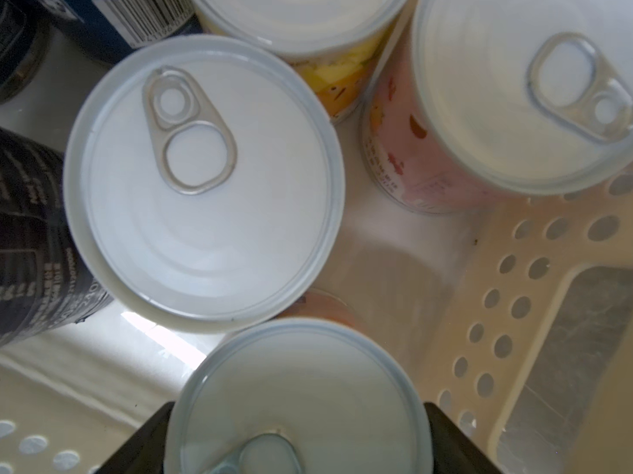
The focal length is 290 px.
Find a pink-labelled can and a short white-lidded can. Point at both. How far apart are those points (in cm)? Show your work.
Pink-labelled can: at (523, 94), depth ≈ 8.3 cm
Short white-lidded can: at (204, 161), depth ≈ 8.3 cm
Difference across the image ≈ 9.3 cm
Depth difference = 8.3 − 8.3 = 0.0 cm
Distance = √(difference across the image² + depth difference²) = √(9.3² + 0.0²) = 9.3 cm
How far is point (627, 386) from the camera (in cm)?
7.3
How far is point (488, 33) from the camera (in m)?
0.082
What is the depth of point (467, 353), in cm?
12.6
